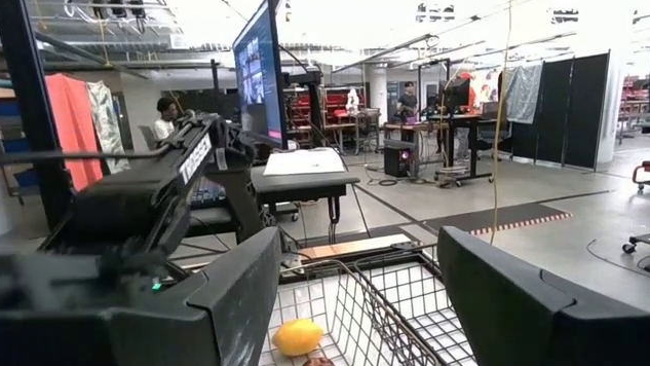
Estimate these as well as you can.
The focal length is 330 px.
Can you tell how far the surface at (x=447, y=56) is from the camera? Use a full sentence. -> From the look of it, the surface at (x=447, y=56) is 19.4 ft from the camera.
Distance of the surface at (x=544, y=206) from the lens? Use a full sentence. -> The distance between the lens and the surface at (x=544, y=206) is 12.6 ft.
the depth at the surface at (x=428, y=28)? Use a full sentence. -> The distance between the lens and the surface at (x=428, y=28) is 19.0 ft.
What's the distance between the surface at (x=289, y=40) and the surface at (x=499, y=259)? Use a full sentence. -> From the surface at (x=289, y=40) to the surface at (x=499, y=259) it is 20.0 ft.
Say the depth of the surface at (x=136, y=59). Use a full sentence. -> The surface at (x=136, y=59) lies at roughly 18.0 ft from the camera.
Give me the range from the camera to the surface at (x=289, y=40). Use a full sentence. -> From the viewpoint of this photo, the surface at (x=289, y=40) is 18.5 ft away.
